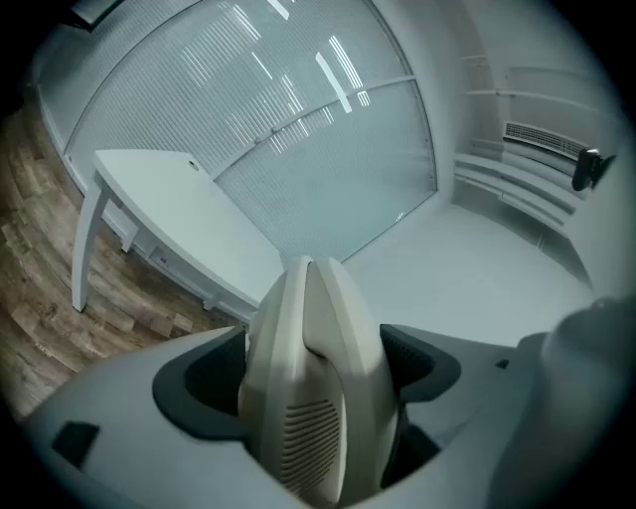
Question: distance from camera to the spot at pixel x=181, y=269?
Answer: Close to 81.3 centimeters.

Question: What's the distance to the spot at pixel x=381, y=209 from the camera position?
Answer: Maybe 115.8 centimeters.

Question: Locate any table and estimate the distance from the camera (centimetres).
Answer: x=190, y=224, 33.8 centimeters

